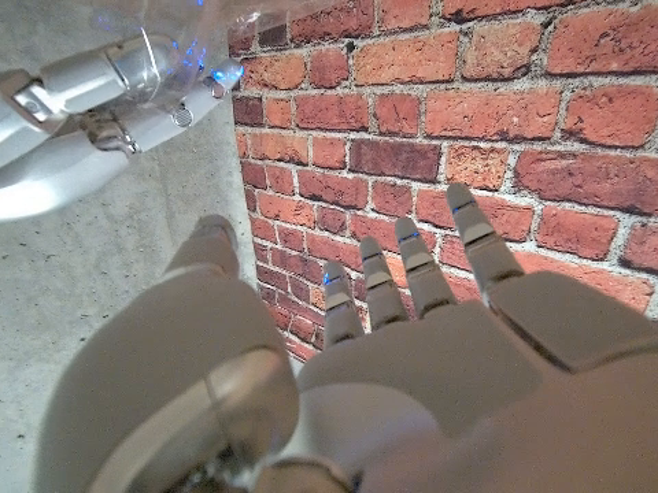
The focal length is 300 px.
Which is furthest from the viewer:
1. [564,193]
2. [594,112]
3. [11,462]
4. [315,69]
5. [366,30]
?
[11,462]

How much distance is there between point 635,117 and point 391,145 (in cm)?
31.7

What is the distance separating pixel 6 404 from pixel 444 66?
3.175 feet

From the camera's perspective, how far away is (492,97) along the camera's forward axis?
405 mm

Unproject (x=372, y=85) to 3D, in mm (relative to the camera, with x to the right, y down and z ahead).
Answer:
(76, -252, 522)

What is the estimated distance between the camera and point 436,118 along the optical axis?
464 mm

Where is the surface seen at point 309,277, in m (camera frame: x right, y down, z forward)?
(-0.048, 0.074, 0.796)

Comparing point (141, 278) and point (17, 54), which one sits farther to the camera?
point (141, 278)

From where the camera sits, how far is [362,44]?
513mm

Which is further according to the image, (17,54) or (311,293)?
(311,293)

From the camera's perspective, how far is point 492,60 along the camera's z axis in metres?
0.394

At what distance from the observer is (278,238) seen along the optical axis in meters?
0.827

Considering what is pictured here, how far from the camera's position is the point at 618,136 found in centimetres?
33.1

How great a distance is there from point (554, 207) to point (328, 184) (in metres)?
0.409

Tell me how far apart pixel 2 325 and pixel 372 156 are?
0.737 m

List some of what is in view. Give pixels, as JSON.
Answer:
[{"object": "cellophane", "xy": [172, 29]}]

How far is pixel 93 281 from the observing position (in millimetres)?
704

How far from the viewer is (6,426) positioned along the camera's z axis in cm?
64.9
